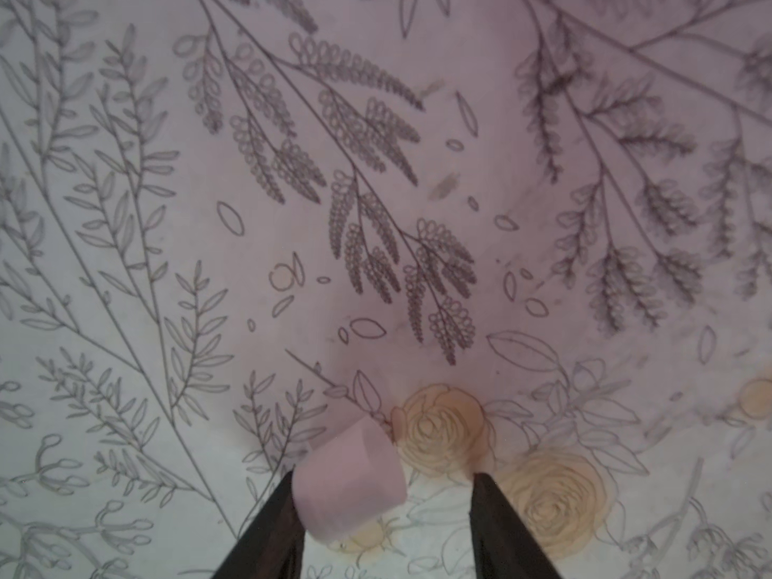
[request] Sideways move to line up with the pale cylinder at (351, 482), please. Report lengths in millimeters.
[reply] 11 left
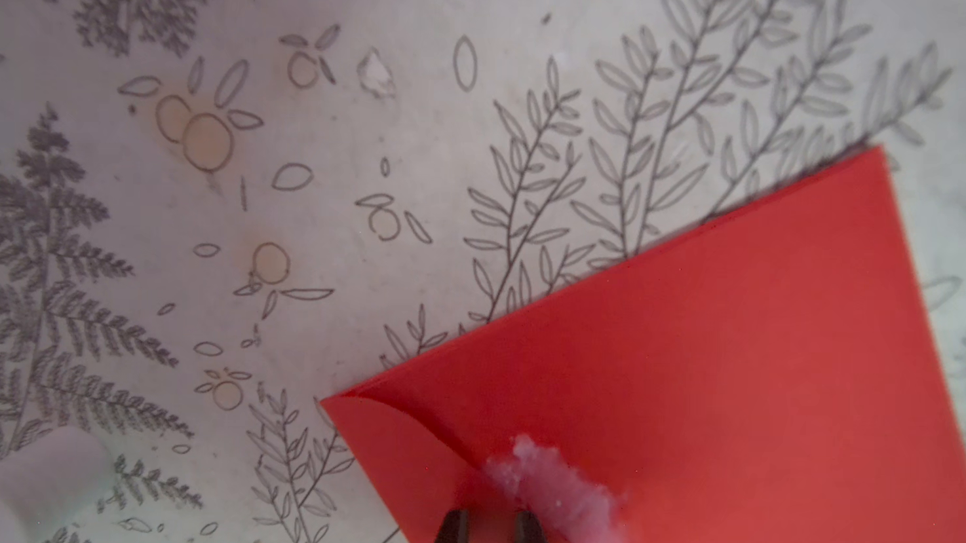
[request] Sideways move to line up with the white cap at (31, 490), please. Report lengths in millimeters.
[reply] 101 left
